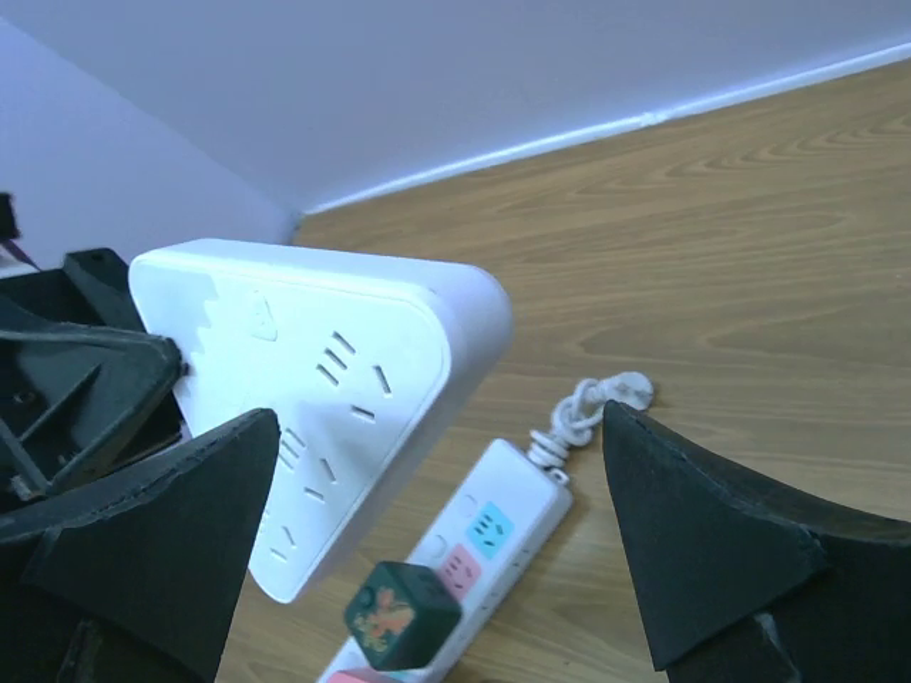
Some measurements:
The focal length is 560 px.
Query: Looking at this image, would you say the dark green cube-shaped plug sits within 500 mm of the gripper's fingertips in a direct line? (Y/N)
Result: Y
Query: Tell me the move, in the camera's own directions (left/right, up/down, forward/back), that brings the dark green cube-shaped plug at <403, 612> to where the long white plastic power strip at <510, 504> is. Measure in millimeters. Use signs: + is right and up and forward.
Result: (78, 60, 51)
